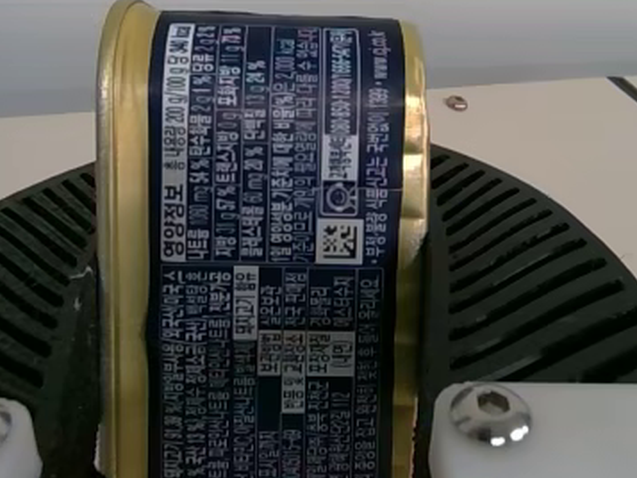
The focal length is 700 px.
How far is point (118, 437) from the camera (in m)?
0.100
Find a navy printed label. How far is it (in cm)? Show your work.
Location: (273, 111)
Edges: (151, 283), (393, 287)
Size in pixels = √((393 − 151)² + (287 − 283)²) = 242 px
True size ≈ 3.5 cm
Depth = focal length × true size / size in pixels = 700 × 3.5 / 242 = 10.1 cm
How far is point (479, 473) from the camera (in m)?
0.061
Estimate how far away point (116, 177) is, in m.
0.097
